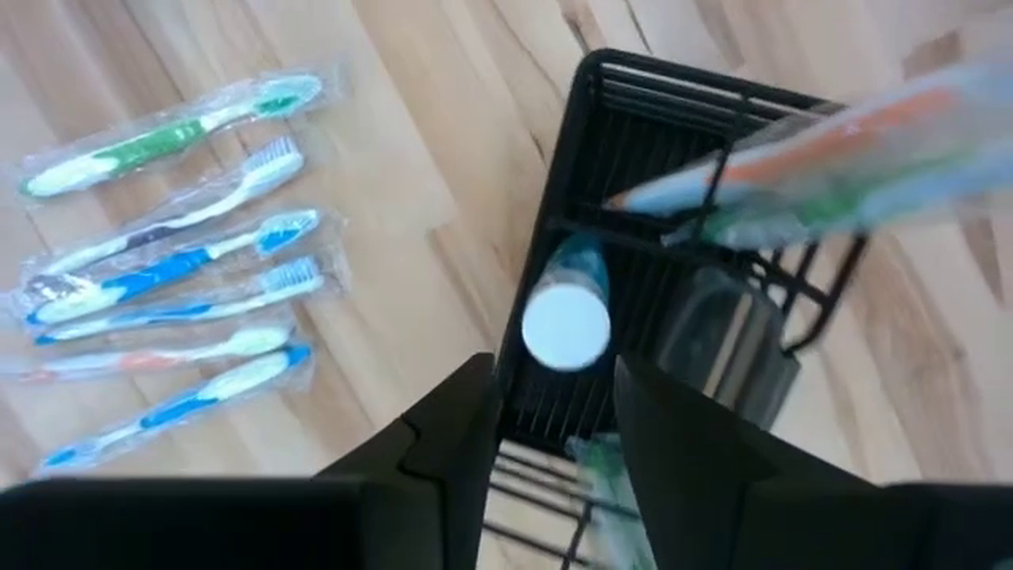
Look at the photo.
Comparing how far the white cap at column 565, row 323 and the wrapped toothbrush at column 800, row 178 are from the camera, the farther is the white cap.
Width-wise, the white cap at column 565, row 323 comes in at 22 mm.
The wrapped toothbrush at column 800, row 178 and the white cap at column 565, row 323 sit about 62 mm from each other.
